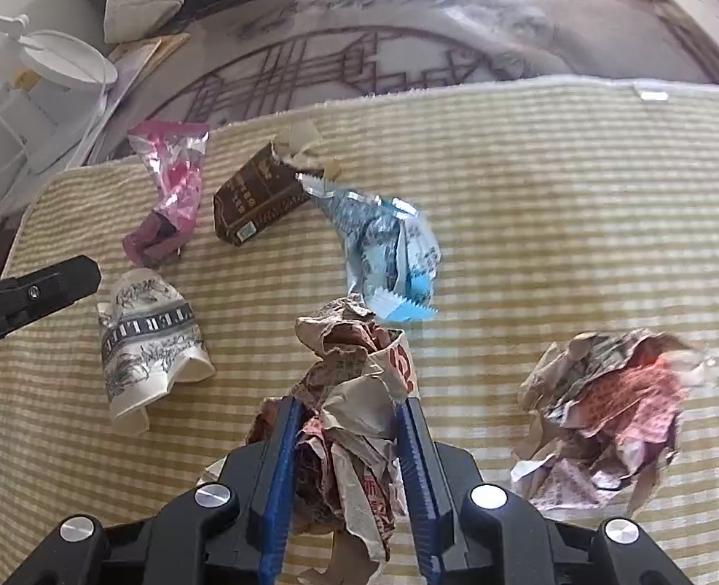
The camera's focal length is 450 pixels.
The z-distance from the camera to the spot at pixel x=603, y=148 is 25.0 centimeters.
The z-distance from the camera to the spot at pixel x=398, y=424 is 11.3 centimeters.
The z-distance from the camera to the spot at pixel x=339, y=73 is 36.8 centimeters.
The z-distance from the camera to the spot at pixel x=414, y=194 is 27.0 centimeters.
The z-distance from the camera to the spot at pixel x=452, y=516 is 7.2 centimeters.
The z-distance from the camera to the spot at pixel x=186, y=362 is 22.4 centimeters.
